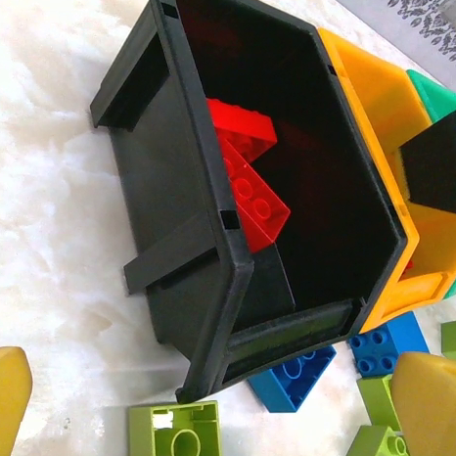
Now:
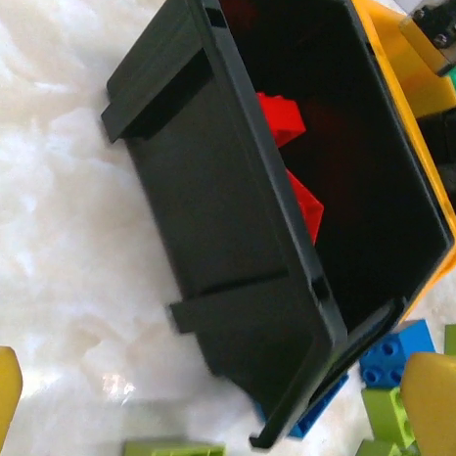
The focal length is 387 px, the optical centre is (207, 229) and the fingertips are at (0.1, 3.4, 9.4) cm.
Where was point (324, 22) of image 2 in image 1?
[296, 49]
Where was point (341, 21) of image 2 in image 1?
[308, 46]
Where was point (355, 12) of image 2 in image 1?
[321, 42]
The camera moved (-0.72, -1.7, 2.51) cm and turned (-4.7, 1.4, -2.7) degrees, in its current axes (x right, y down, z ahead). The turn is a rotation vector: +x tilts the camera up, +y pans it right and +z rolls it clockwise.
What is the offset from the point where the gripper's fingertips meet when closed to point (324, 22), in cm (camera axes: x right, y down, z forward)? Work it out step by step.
Same point in image 1: (296, 49)
Lens distortion: small
Without the rotation = (296, 49) rotated by (4.7, -1.4, 2.7) degrees = (299, 14)
Shift in x = 299 - 324 = -25 px
Pixels from centre = 299 - 207 = 92 px
Depth = (focal length · move right - pixels from centre · move ahead) / shift = (387 · (-0.72) - 92 · 2.51) / (-25) = (-278.64 - 230.92) / (-25) = -509.56 / (-25) = 20.4 cm
Right of the camera = (x - centre x) · depth / focal length = (324 - 207) · 20.4 / 387 = 6.2 cm
Down from the camera = (y - centre y) · depth / focal length = (22 - 229) · 20.4 / 387 = -10.9 cm
From the fingertips = (right, down, depth) - fingertips = (6.2, -10.9, 20.4) - (0.1, 3.4, 9.4) = (6.1, -14.3, 11.0) cm
Between the fingers? no
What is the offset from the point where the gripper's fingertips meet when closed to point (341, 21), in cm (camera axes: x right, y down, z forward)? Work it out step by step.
Same point in image 1: (308, 46)
Lens distortion: small
Without the rotation = (308, 46) rotated by (4.7, -1.4, 2.7) degrees = (312, 12)
Shift in x = 312 - 341 = -29 px
Pixels from centre = 312 - 207 = 105 px
Depth = (focal length · move right - pixels from centre · move ahead) / shift = (387 · (-0.72) - 105 · 2.51) / (-29) = (-278.64 - 263.55) / (-29) = -542.19 / (-29) = 18.7 cm
Right of the camera ≈ 6.5 cm
Down from the camera ≈ -10.2 cm
From the fingertips = (right, down, depth) - fingertips = (6.5, -10.2, 18.7) - (0.1, 3.4, 9.4) = (6.4, -13.6, 9.3) cm
Between the fingers? no
